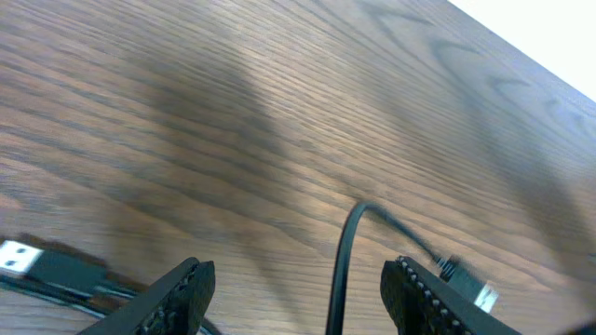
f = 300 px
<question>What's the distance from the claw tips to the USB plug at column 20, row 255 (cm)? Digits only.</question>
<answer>12.1</answer>
